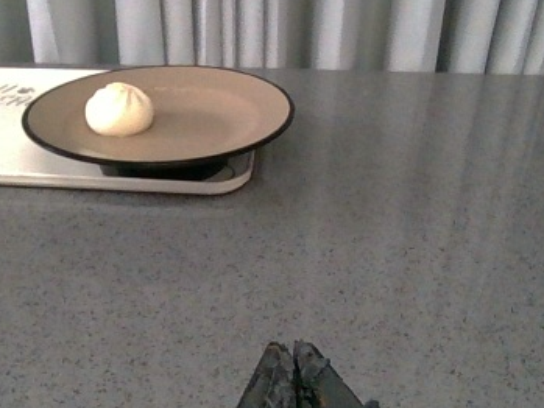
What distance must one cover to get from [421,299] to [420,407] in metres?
0.088

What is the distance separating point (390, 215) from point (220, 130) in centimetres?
16.1

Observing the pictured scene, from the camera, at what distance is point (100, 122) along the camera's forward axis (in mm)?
509

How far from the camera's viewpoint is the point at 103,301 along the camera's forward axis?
1.212 feet

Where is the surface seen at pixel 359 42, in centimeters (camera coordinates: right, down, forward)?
(10.8, -20.1, 78.9)

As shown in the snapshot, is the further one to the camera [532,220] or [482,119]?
[482,119]

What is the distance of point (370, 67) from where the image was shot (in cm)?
80.6

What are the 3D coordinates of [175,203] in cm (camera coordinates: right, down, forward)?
(-7.5, 0.0, 47.8)

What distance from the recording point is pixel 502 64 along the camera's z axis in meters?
0.793

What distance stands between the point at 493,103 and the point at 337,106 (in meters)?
0.168

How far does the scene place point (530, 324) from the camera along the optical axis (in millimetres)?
368

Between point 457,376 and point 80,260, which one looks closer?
point 457,376

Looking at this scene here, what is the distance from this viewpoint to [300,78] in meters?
0.747

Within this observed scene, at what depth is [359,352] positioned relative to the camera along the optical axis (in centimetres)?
34.1

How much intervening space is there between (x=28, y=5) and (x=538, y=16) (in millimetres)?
614

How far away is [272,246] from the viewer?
42.8 centimetres

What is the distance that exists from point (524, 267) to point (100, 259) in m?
0.280

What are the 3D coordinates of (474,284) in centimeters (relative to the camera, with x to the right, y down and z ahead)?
(12.7, 5.1, 40.0)

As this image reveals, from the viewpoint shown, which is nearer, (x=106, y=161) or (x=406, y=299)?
(x=406, y=299)

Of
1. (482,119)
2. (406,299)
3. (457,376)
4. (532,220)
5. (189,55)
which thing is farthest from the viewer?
(189,55)

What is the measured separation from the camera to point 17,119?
60.6 centimetres

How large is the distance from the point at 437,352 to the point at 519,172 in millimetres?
257

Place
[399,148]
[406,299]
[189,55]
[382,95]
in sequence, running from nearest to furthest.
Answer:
[406,299], [399,148], [382,95], [189,55]
